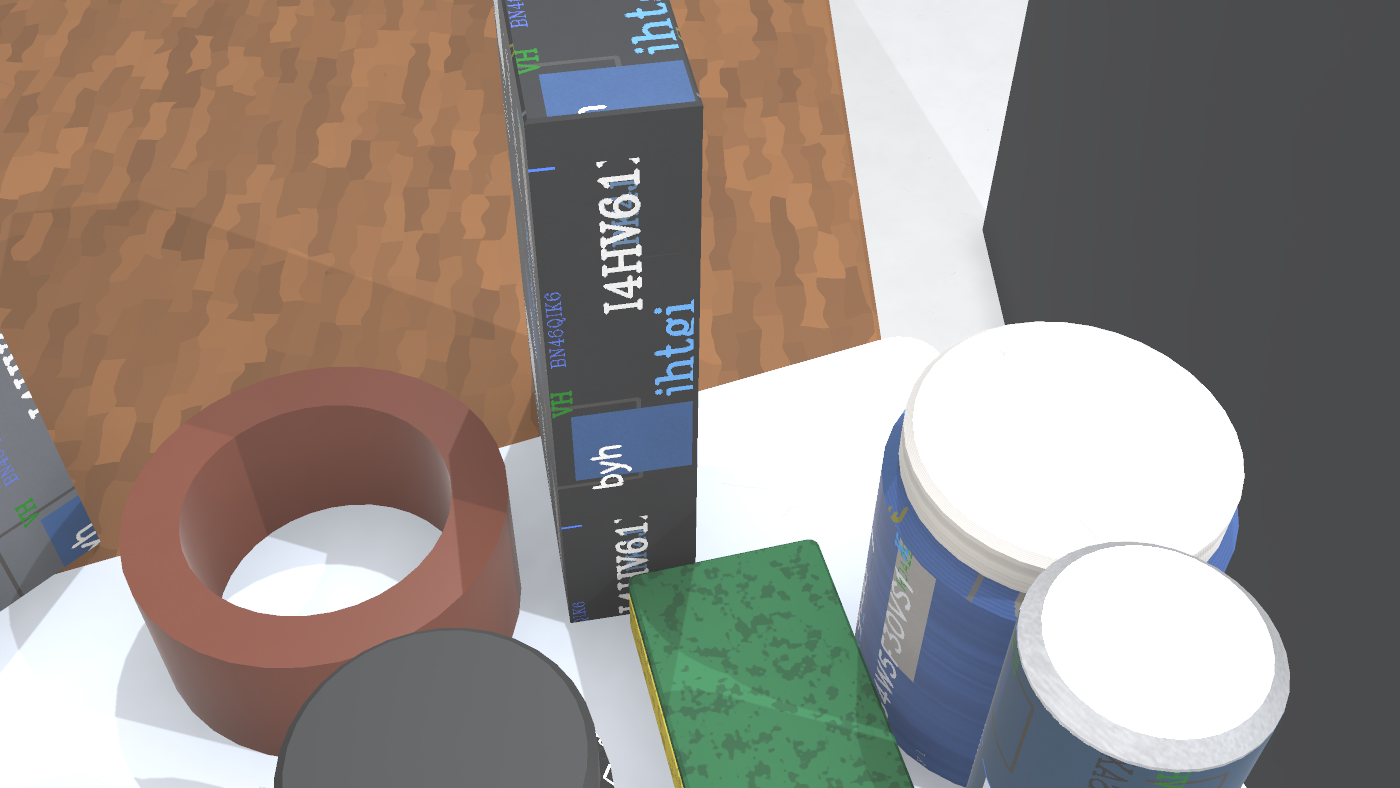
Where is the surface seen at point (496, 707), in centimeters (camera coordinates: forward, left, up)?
(29.6, 4.1, -6.3)

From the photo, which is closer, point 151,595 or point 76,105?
point 151,595

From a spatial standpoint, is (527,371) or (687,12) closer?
(527,371)

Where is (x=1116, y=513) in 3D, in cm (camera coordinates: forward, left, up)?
(34.5, -9.7, -2.8)

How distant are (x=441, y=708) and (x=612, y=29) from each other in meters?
0.154

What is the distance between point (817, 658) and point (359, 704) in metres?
0.155

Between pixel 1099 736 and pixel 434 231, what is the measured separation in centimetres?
36.6

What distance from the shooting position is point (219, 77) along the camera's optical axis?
0.638 meters

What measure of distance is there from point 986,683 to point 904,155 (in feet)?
5.674

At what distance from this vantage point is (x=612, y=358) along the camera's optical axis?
0.368 m

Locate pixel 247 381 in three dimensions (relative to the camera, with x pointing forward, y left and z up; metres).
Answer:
(0.516, 0.158, 0.004)

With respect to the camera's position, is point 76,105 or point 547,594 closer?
point 547,594

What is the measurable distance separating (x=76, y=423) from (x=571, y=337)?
231 millimetres

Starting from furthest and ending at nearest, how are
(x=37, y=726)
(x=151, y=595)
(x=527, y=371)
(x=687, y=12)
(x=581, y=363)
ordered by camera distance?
1. (x=687, y=12)
2. (x=527, y=371)
3. (x=37, y=726)
4. (x=151, y=595)
5. (x=581, y=363)

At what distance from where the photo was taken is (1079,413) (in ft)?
1.200

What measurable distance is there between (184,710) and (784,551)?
0.181m

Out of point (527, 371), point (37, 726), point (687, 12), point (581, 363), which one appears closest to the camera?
point (581, 363)

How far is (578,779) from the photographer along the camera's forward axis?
0.938 ft

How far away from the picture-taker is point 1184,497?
0.348 meters

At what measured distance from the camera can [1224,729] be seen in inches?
10.86

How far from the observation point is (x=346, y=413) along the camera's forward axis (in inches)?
17.59

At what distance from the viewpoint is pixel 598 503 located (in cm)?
40.9

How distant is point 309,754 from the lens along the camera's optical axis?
0.289 meters
